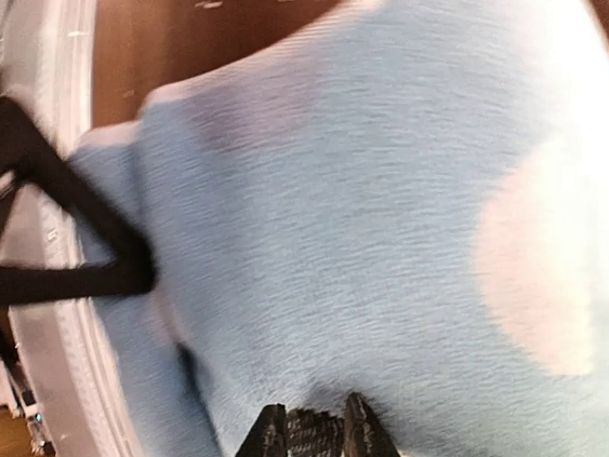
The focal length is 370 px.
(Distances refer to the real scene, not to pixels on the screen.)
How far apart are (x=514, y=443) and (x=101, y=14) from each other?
297 millimetres

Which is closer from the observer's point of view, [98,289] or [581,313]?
[581,313]

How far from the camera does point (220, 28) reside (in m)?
0.12

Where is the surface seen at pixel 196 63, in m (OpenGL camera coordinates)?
(-0.043, 0.065, -0.131)

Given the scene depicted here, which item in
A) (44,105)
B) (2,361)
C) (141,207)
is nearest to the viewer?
(141,207)

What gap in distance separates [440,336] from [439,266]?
0.69 inches

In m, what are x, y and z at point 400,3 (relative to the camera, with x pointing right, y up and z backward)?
(0.023, 0.053, -0.073)

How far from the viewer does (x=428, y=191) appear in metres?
0.08

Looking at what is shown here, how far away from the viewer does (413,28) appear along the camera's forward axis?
0.07 meters

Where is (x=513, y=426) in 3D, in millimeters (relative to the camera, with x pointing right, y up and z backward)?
(53, -50, -73)

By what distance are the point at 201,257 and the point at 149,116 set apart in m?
0.05

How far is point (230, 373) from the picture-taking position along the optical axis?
0.11 meters

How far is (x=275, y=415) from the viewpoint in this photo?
8.5 centimetres

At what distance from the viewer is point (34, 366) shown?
0.43 metres

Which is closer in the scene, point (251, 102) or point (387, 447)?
point (387, 447)

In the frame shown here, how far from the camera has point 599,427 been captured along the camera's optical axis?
0.196ft

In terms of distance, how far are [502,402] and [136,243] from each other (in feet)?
0.39

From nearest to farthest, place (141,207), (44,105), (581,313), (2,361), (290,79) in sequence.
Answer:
(581,313) < (290,79) < (141,207) < (44,105) < (2,361)

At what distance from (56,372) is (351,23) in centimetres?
43.5

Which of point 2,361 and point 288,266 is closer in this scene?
point 288,266

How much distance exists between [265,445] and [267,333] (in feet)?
0.12

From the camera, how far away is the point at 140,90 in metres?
0.16

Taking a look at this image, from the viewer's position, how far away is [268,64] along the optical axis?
0.10 meters
